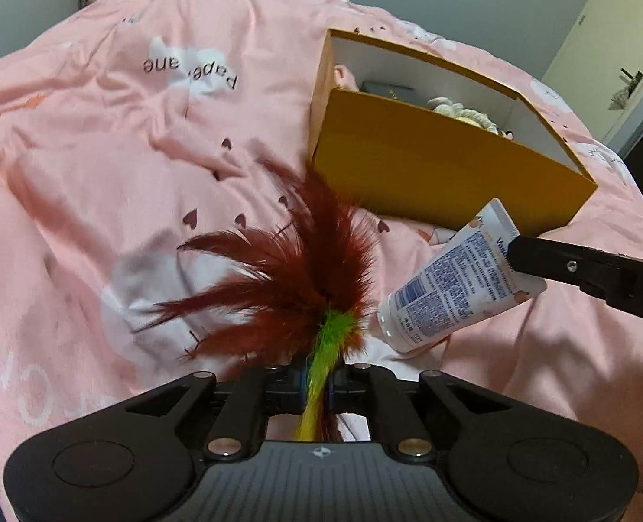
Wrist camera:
nearer the camera, point (285,163) or point (204,138) = Point (204,138).
straight-line distance point (245,37) to point (169,282) = 388 millimetres.
dist the feather toy at (285,263) to point (251,259) = 17 millimetres.
the white cream tube depth estimate = 160 millimetres.
